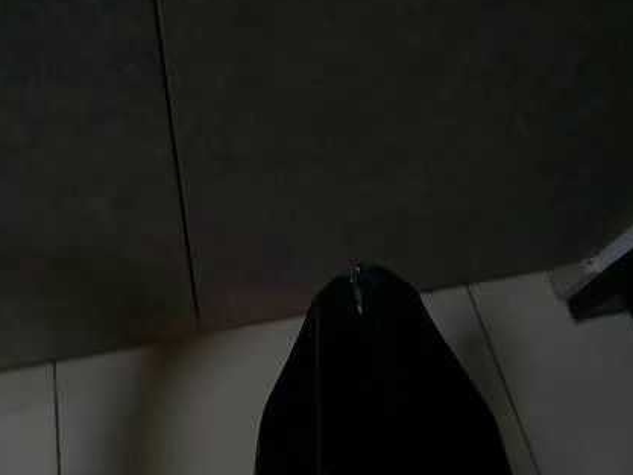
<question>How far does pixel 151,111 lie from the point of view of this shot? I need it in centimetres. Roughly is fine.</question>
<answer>Looks like 36 centimetres.</answer>
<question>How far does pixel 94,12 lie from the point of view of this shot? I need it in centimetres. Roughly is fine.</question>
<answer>Looks like 29 centimetres.</answer>
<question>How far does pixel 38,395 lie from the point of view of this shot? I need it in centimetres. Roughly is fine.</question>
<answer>Looks like 78 centimetres.</answer>
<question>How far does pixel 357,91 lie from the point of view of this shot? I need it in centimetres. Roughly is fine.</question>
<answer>Looks like 39 centimetres.</answer>
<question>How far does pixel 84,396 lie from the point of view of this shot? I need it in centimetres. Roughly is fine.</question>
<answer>Looks like 78 centimetres.</answer>
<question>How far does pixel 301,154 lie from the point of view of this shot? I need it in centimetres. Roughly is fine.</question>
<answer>Looks like 44 centimetres.</answer>
